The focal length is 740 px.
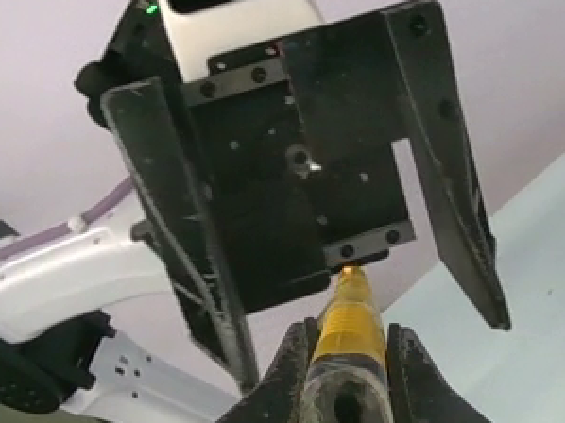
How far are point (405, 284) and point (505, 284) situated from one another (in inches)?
6.99

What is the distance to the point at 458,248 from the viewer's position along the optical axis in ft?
0.833

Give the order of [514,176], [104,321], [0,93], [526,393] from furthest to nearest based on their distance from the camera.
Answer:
[514,176] → [0,93] → [526,393] → [104,321]

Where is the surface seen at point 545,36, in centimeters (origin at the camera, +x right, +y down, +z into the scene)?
(30.6, -20.4, 84.3)

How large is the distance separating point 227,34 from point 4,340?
0.335 metres

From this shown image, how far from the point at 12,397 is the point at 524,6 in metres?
0.655

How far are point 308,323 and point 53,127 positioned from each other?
0.740 m

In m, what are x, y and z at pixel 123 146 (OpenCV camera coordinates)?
(-0.055, -0.023, 0.270)

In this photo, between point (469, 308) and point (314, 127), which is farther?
point (469, 308)

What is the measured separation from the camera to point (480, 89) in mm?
862

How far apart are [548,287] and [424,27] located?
0.546 metres

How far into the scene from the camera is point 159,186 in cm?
27.0

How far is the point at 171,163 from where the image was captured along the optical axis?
270 millimetres

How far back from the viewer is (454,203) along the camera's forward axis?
0.254m

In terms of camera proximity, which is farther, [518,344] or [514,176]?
[514,176]

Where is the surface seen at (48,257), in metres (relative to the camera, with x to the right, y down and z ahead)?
(-0.149, 0.030, 0.493)

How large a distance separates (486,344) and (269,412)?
71.9cm

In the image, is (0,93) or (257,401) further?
(0,93)

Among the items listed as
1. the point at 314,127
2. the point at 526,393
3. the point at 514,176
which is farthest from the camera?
the point at 514,176

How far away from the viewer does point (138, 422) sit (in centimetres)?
59.7

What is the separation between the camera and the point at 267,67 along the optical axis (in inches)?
11.65

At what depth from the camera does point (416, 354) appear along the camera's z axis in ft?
0.385

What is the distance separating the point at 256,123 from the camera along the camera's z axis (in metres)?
0.304
